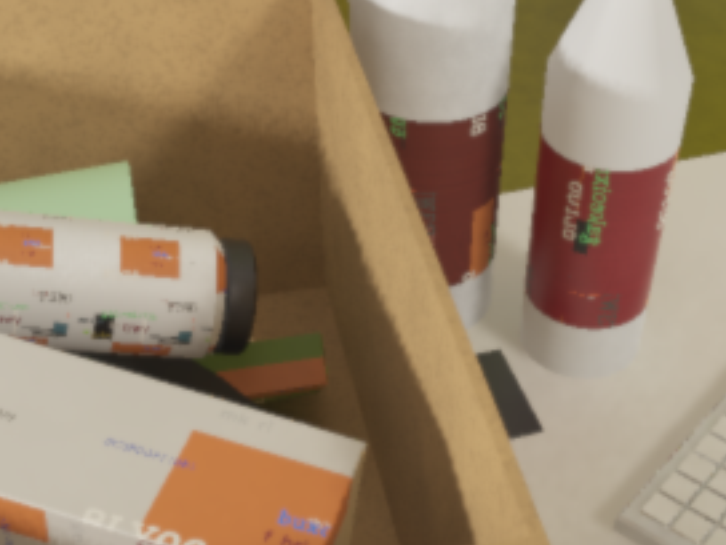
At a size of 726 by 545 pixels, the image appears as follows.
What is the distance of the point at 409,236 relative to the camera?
478 mm

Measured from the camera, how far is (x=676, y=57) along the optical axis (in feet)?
1.991

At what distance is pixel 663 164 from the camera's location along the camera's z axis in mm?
633

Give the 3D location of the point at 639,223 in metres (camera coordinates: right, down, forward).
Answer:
(0.151, -0.027, 0.651)

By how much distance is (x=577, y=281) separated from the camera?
0.676m

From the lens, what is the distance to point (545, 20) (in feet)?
9.426

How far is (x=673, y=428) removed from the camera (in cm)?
68.6

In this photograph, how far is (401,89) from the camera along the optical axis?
64.5cm

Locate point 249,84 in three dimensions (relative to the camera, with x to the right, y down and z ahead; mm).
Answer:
(-61, -102, 687)

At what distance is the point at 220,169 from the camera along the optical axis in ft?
2.351

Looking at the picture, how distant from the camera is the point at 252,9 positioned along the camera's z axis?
2.166 ft
